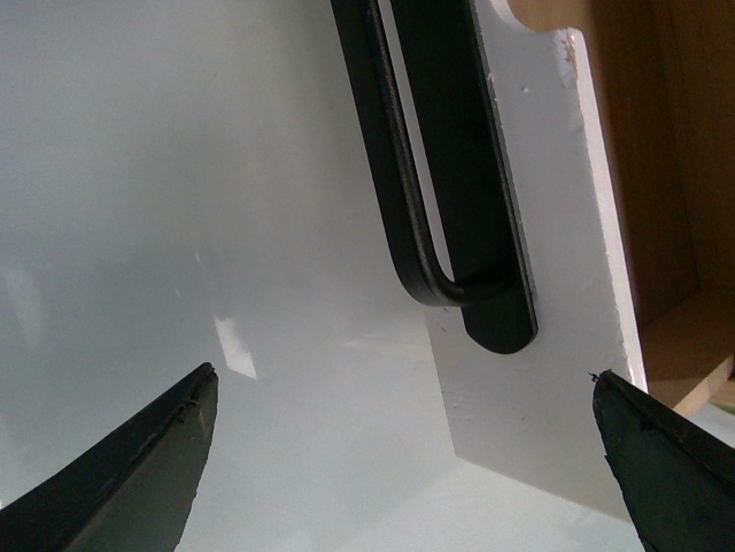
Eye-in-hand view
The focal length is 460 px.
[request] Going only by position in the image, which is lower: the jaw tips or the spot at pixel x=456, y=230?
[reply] The jaw tips.
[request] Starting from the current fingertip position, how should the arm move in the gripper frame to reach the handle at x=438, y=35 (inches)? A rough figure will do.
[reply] 0 in right, 3 in up and 3 in forward.
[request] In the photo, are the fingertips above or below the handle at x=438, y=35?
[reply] Below.
